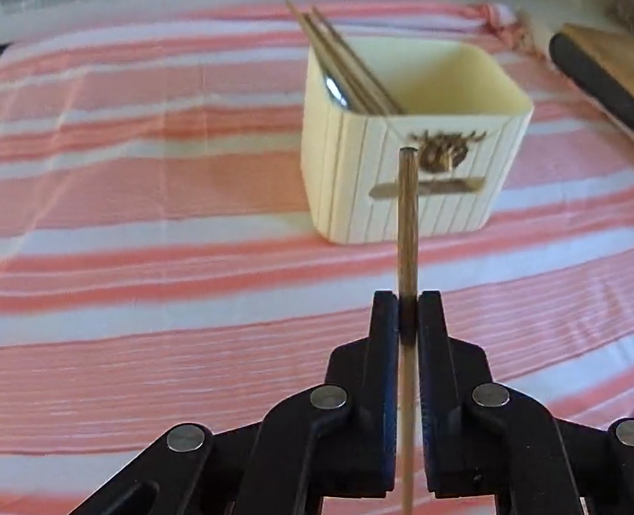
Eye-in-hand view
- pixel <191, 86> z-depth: 51.3 cm
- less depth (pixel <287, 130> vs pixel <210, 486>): pixel <210, 486>
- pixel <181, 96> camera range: 49.8 cm
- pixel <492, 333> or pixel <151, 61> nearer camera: pixel <492, 333>
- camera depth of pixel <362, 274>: 35.7 cm
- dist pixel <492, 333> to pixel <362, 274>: 10.9 cm
